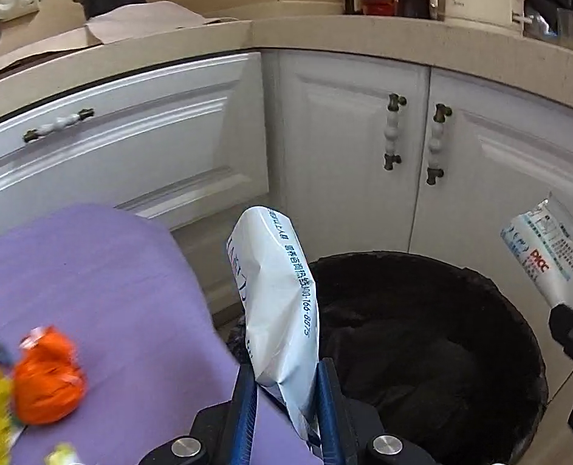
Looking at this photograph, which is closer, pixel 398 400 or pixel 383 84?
pixel 398 400

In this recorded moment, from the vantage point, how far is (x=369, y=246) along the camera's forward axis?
0.687 m

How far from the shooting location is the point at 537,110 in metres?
0.348

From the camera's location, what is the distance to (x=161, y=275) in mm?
260

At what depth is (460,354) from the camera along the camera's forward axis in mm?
363

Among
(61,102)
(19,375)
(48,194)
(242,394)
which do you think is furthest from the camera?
(48,194)

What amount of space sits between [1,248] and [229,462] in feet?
1.247

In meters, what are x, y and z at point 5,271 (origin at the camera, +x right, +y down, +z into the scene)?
(-0.265, 0.026, 0.278)

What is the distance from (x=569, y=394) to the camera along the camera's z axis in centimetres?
40.6

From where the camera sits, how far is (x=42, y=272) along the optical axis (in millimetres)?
272

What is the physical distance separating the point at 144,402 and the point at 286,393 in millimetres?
107

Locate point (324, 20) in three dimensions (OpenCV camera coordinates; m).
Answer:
(0.060, -0.340, 0.523)

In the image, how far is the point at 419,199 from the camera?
1.811 ft

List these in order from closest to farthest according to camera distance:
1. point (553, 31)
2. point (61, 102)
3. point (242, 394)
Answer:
point (242, 394)
point (61, 102)
point (553, 31)

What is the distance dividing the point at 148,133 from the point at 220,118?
144 mm

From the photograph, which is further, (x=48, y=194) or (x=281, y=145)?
(x=281, y=145)

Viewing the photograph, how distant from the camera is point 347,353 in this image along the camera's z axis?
40.5cm

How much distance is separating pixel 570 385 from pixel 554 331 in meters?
0.434

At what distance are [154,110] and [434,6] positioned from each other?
65.9cm

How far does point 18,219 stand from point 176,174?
0.302 m

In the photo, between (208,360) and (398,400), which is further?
(398,400)

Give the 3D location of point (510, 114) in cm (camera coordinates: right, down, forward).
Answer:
(27.0, -15.4, 38.2)

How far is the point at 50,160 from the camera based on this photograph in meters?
0.506
